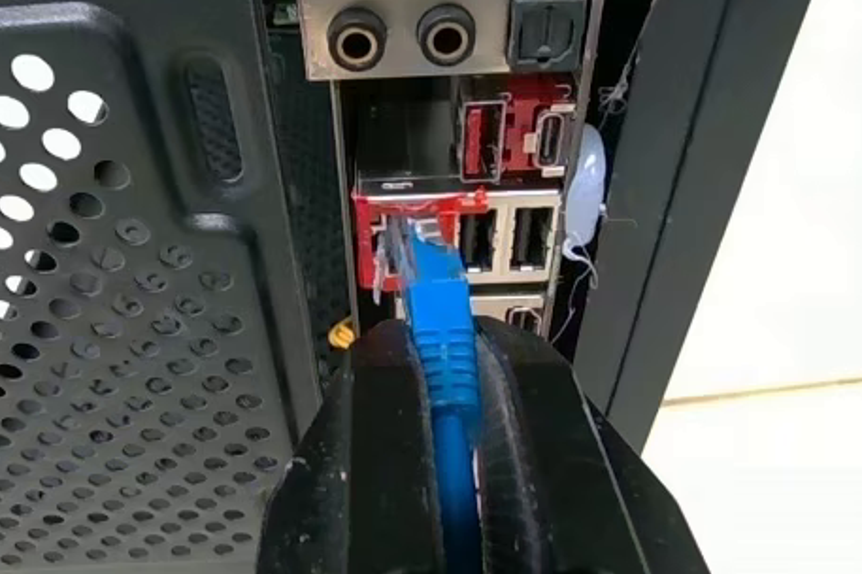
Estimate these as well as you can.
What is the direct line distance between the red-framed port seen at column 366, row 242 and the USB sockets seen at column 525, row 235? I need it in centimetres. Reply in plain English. The estimated distance from the USB sockets seen at column 525, row 235 to the red-framed port seen at column 366, row 242 is 2.6 centimetres.
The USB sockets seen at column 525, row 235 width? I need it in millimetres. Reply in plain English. The USB sockets seen at column 525, row 235 measures 15 millimetres across.
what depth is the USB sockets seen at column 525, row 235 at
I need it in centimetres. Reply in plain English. The z-distance from the camera to the USB sockets seen at column 525, row 235 is 12.0 centimetres.
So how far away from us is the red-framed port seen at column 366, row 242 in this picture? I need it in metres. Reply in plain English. In this image, the depth of the red-framed port seen at column 366, row 242 is roughly 0.119 metres.
